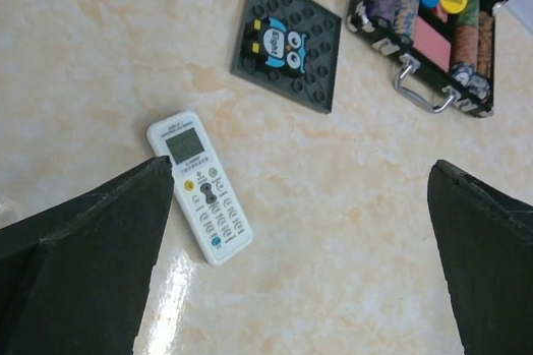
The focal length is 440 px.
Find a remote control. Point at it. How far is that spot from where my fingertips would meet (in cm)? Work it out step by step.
Where the fingertips would meet: pixel (296, 171), depth ≈ 14.9 cm
Remote control: pixel (206, 195), depth ≈ 37.6 cm
Forward = object depth − fingertip depth = 37.6 − 14.9 = 22.7 cm
Right of the fingertips ≈ -7.6 cm
Down from the fingertips ≈ 5.1 cm
Total distance = √(forward² + right² + down²) = √(22.7² + (-7.6)² + 5.1²) = 24.5 cm
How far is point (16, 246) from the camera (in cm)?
7.5
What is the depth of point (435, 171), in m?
0.141
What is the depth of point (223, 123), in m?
0.426
